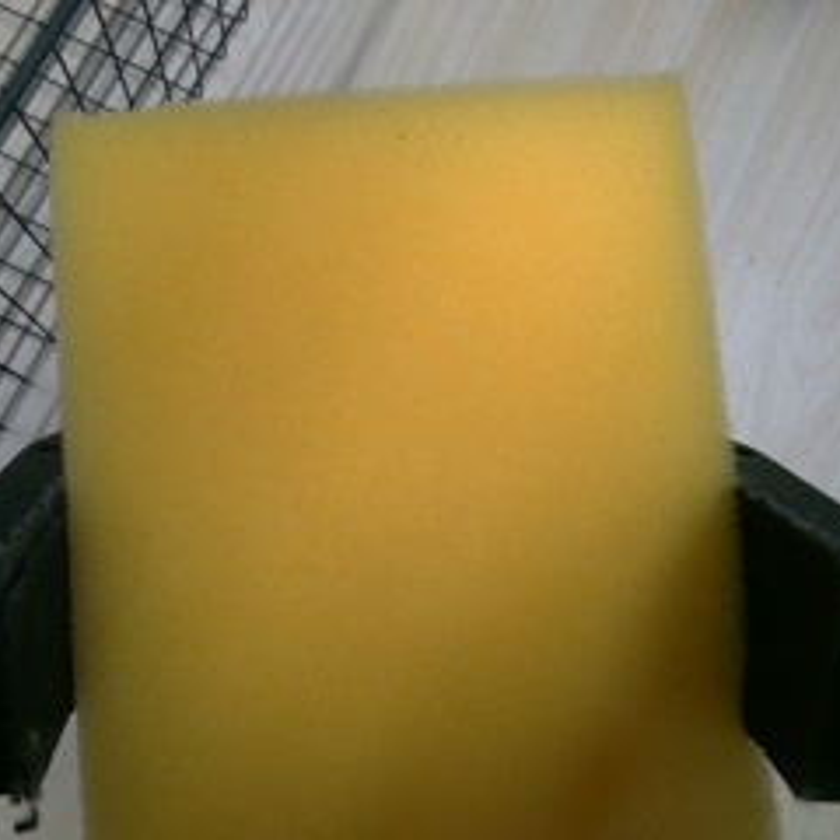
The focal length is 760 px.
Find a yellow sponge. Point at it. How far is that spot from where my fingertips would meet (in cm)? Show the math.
Where the fingertips would meet: at (379, 470), depth ≈ 11.4 cm
Yellow sponge: at (404, 561), depth ≈ 7.5 cm
Forward = object depth - fingertip depth = 7.5 - 11.4 = -3.9 cm
Right of the fingertips ≈ -0.1 cm
Down from the fingertips ≈ 0.7 cm
Straight-line distance = √(forward² + right² + down²) = √((-3.9)² + (-0.1)² + 0.7²) = 4.0 cm
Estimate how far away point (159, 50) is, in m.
0.203
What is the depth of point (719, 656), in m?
0.078
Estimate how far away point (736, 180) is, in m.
0.214
